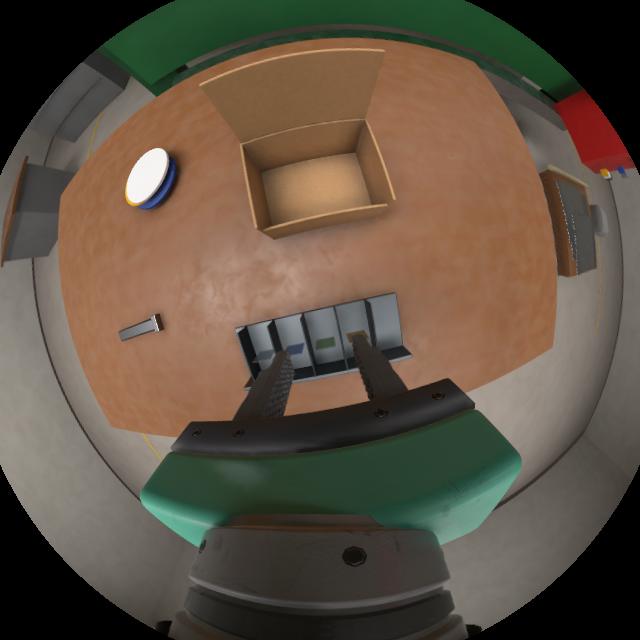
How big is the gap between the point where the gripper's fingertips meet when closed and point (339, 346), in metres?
0.17

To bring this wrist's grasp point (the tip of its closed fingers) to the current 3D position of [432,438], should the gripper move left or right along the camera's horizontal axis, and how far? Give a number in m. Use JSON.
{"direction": "right", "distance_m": 0.028}

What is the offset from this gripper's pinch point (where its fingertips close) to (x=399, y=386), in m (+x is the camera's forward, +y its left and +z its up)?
(-0.093, -0.035, 0.000)

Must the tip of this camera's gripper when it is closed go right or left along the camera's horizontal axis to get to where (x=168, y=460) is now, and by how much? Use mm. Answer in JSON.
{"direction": "left", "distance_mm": 55}

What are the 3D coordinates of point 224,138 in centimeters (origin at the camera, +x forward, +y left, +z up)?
(26.8, 18.2, 34.6)

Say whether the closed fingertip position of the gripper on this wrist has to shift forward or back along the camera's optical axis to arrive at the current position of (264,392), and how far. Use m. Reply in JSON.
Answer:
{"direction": "back", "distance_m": 0.068}

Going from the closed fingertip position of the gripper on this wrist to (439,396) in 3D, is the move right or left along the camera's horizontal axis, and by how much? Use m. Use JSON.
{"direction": "right", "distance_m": 0.038}

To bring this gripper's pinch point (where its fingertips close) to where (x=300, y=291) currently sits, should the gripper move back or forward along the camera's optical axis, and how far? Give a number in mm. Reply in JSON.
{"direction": "forward", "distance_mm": 154}

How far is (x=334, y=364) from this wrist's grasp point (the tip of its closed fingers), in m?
0.17

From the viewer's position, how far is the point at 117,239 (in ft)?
1.01

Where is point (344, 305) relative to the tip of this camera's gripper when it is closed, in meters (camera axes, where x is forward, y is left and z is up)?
(0.150, -0.037, 0.054)

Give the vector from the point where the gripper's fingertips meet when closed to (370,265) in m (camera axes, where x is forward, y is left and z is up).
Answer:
(0.142, -0.079, 0.118)

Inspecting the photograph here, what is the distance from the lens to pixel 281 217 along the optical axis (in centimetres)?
30.6

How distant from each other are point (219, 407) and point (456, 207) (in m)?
0.62

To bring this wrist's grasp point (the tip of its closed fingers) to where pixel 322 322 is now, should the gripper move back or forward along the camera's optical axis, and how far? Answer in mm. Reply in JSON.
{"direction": "forward", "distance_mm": 157}

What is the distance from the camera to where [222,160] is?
0.922 ft

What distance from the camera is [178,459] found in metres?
0.05

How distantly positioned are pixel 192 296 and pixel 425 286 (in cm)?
41.8

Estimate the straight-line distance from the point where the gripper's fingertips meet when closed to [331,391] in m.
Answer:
0.22

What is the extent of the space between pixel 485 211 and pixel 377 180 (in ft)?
0.86
